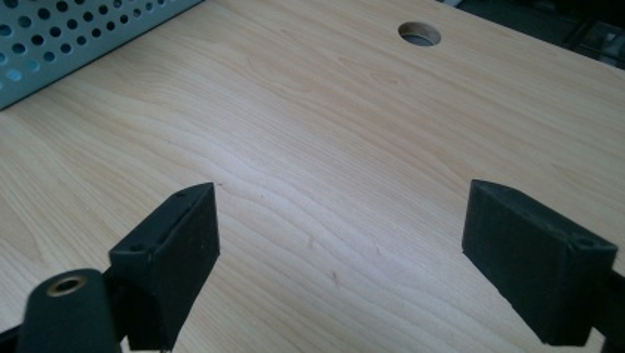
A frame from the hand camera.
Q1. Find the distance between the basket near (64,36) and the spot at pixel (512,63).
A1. around 0.437 meters

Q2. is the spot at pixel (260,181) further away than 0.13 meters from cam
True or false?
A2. true

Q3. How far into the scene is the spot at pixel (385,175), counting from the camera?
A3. around 0.255 meters

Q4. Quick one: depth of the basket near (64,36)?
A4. around 0.271 meters

